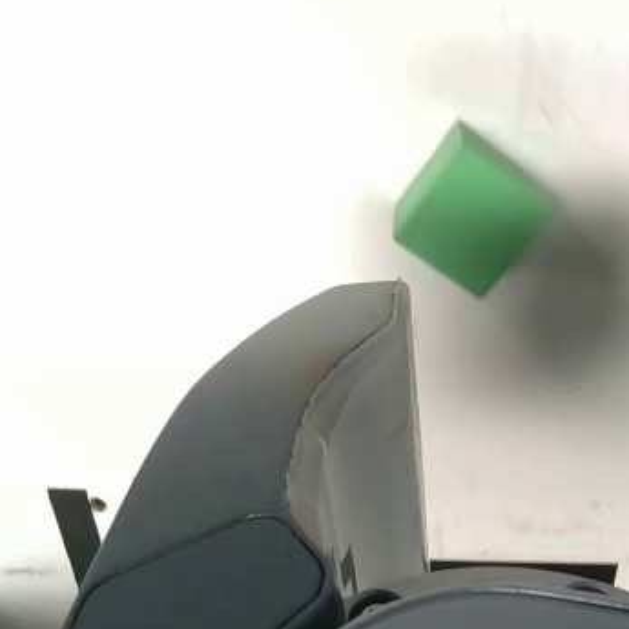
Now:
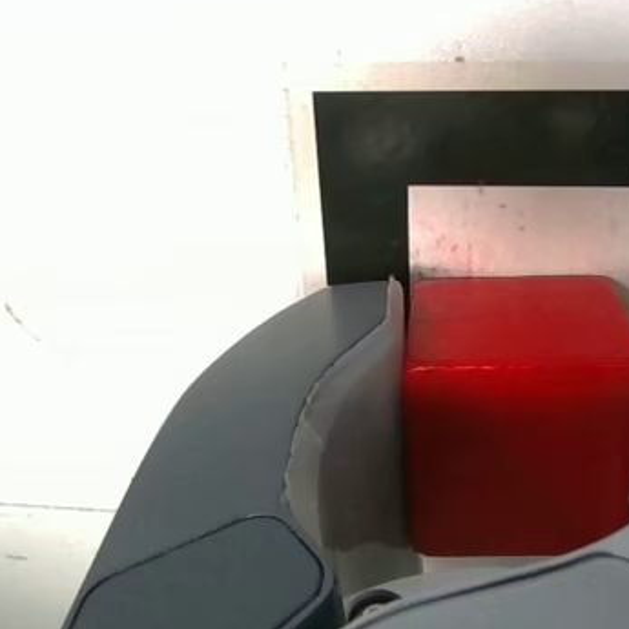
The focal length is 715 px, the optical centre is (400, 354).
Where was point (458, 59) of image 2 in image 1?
[484, 553]
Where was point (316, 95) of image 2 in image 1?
[431, 561]
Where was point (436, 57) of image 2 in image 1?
[476, 553]
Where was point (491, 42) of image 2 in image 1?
[496, 550]
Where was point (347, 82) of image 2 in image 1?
[443, 558]
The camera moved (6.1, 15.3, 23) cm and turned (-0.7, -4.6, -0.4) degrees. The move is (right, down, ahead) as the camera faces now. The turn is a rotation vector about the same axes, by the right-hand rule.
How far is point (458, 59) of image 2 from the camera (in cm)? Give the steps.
Match in image 1: (484, 553)
Lens distortion: small
With the camera's turn undone = (484, 553) rotated by (0.7, 4.6, 0.4) degrees = (541, 547)
Shift in y = 547 − 59 = 488 px
Pixels from centre = 547 − 354 = 193 px
Depth = (focal length × move down − pixels from centre × move ahead) ÷ shift = (715 × 15.3 − 193 × 23) ÷ 488 = (10939.5 − 4439) ÷ 488 = 6500.5 ÷ 488 = 13.3 cm
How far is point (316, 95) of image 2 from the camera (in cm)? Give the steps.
Match in image 1: (431, 561)
Lens distortion: small
With the camera's turn undone = (431, 561) rotated by (0.7, 4.6, 0.4) degrees = (487, 553)
Shift in y = 553 − 95 = 458 px
Pixels from centre = 553 − 354 = 199 px
Depth = (focal length × move down − pixels from centre × move ahead) ÷ shift = (715 × 15.3 − 199 × 23) ÷ 458 = (10939.5 − 4577) ÷ 458 = 6362.5 ÷ 458 = 13.9 cm
